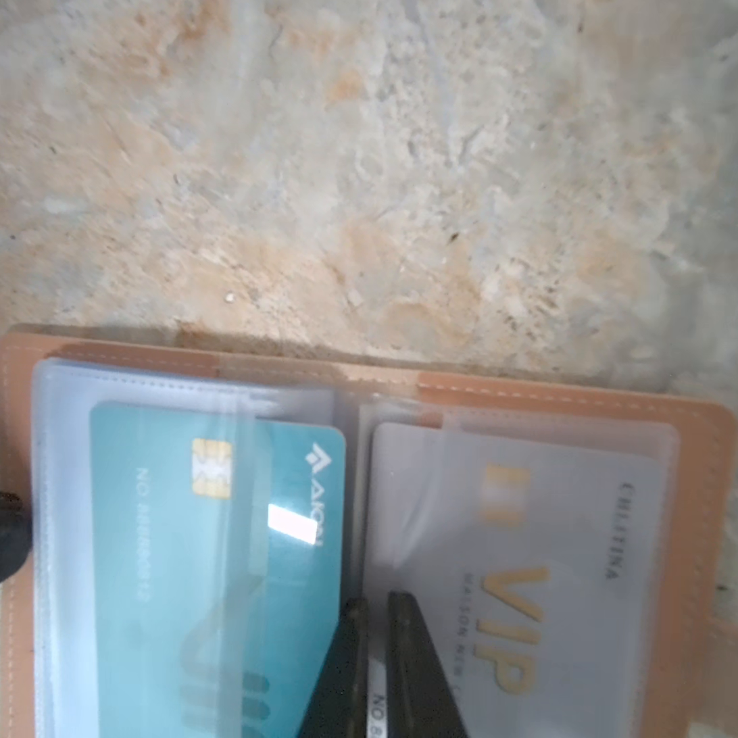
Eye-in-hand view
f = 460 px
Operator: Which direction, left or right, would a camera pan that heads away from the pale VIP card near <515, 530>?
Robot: left
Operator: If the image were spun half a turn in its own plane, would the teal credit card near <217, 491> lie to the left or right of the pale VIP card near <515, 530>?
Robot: right
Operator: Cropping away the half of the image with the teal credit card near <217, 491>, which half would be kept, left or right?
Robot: right
